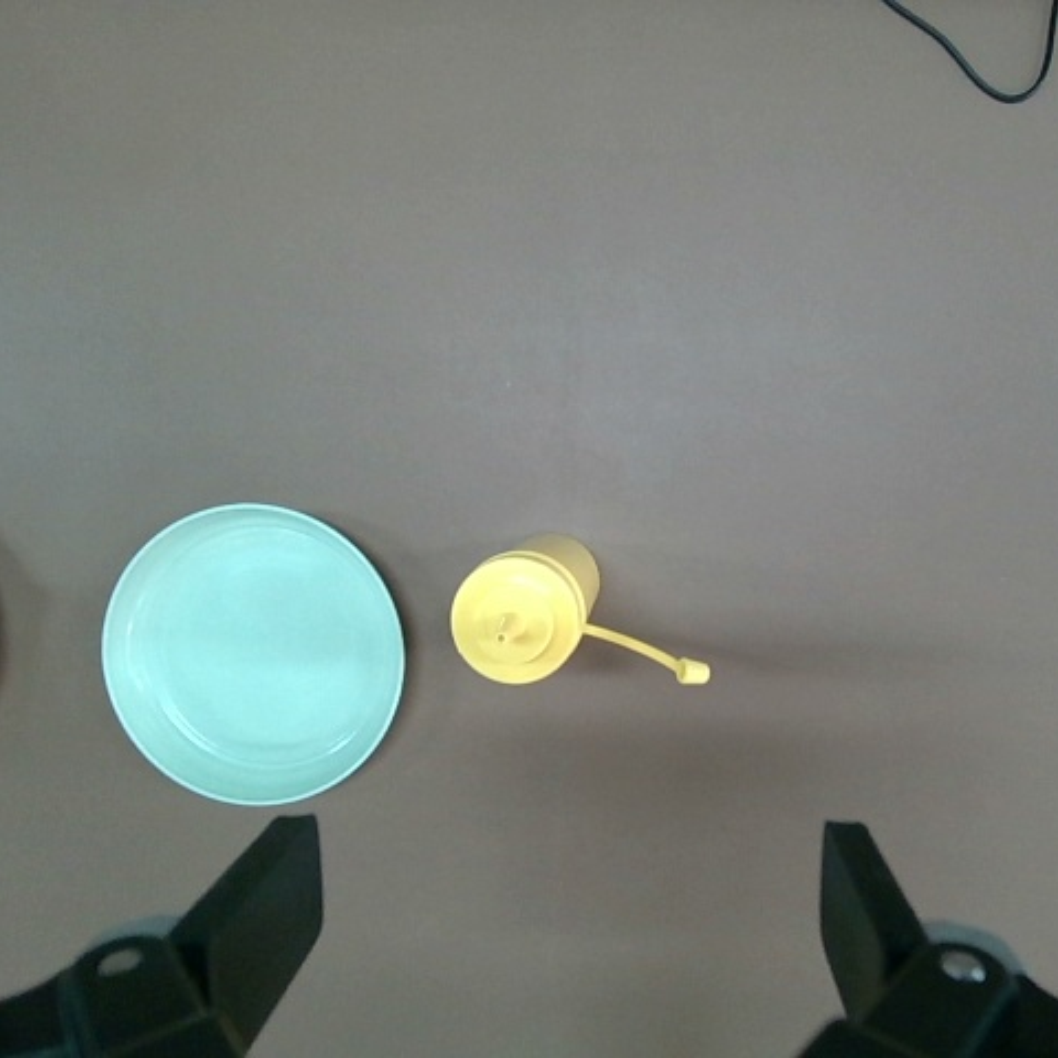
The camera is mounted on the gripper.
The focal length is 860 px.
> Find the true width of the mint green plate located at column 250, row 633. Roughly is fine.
19cm
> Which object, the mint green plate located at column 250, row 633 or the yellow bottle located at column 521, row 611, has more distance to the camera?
The mint green plate
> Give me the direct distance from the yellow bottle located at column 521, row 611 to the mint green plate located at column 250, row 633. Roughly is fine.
27cm
